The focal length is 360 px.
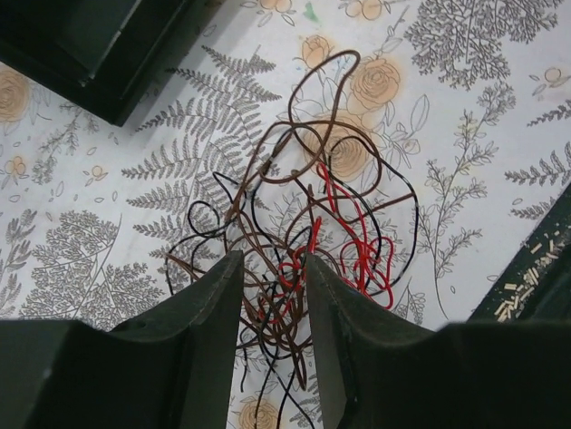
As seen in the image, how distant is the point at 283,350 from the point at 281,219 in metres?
0.080

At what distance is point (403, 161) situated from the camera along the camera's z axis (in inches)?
7.92

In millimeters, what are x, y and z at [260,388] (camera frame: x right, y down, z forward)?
(-15, 108, 217)

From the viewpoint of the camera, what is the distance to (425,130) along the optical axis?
19.9 centimetres

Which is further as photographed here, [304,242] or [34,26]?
[34,26]

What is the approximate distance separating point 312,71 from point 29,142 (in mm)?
202

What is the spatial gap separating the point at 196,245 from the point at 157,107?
9.2cm

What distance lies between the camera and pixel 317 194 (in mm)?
210

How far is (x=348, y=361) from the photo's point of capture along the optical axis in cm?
5.1

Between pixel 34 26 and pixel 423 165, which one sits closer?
pixel 423 165

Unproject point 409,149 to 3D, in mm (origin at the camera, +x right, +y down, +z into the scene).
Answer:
(69, -36, 200)

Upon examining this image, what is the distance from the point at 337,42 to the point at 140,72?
4.43 inches

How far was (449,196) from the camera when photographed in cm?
19.7

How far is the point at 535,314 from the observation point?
19.6cm

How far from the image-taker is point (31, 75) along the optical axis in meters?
0.170

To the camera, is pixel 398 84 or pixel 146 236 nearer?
pixel 398 84

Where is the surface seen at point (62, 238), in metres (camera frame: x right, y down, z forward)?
(-0.155, 0.016, 0.241)

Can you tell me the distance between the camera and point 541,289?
0.657 feet

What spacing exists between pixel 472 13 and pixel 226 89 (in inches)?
5.66

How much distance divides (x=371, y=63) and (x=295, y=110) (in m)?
0.050

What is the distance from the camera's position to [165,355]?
0.046 meters
